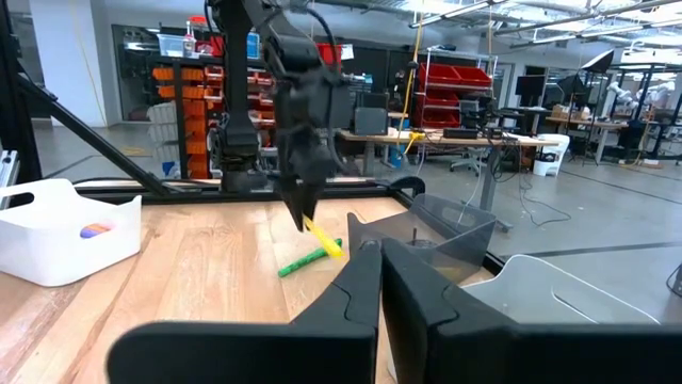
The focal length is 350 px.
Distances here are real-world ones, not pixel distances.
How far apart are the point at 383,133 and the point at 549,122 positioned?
4032 millimetres

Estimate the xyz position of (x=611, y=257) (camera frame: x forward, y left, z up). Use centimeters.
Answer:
(264.2, -208.0, -48.8)

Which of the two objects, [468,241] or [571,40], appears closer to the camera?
[468,241]

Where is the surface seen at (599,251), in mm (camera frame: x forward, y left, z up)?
(2735, -2059, -454)

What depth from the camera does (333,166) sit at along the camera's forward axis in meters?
0.46

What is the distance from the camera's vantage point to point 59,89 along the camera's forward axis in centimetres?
437.1

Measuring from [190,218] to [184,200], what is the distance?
3.32 inches

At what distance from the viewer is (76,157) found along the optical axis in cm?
354.7

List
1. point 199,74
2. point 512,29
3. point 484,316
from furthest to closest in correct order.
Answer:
1. point 512,29
2. point 199,74
3. point 484,316

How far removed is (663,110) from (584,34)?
154.3 centimetres

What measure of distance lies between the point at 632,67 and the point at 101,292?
665.8 centimetres

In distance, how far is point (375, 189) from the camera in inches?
33.05

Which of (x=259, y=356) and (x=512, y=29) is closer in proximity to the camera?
(x=259, y=356)

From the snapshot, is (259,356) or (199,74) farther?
(199,74)

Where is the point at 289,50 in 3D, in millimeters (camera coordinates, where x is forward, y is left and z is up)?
(463, 69, 192)

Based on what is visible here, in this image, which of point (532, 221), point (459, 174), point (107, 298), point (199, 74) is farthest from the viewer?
point (459, 174)

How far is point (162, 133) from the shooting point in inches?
101.31

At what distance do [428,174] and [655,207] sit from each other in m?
2.61

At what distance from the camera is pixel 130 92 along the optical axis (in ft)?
15.40

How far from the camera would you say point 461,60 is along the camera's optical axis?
16.841 ft

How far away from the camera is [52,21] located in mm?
4223

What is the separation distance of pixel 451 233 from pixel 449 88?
162.07 inches

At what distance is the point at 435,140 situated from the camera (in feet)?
8.60
